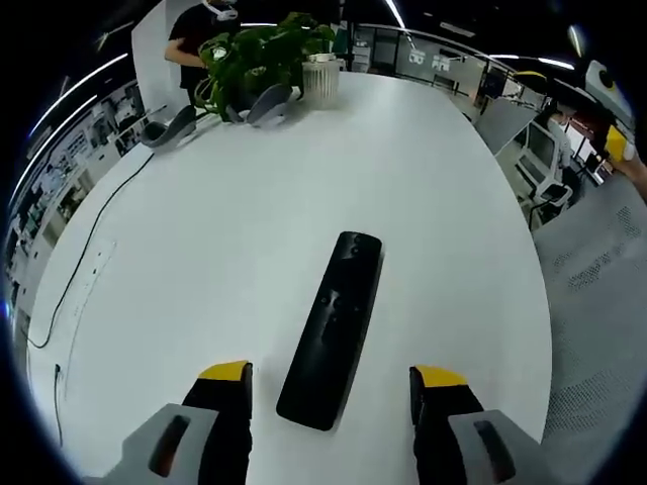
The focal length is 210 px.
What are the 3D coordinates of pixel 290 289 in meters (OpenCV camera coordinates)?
(-0.034, 0.022, 0.163)

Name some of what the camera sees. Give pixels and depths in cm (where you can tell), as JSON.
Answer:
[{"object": "slim black remote", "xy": [332, 328], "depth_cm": 13.5}, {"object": "plant", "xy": [258, 56]}]

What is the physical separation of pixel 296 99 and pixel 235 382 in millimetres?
617

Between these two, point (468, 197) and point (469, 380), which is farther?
point (468, 197)

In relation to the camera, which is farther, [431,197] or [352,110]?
[352,110]

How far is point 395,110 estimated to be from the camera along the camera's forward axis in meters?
0.425

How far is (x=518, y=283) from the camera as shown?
0.547 ft

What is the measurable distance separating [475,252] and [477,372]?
12.1 cm

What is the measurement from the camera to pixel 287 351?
13.7 centimetres

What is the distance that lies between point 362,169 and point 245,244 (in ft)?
0.562

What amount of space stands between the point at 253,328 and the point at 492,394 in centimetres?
20.0

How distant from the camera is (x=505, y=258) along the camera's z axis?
0.604ft

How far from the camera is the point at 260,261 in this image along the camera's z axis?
0.177 meters

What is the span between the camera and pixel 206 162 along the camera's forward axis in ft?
0.918

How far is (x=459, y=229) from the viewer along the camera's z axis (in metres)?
0.203

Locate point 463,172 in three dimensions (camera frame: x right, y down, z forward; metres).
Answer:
(0.204, -0.141, 0.273)

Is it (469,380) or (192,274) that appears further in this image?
(192,274)

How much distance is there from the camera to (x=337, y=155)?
0.902 feet
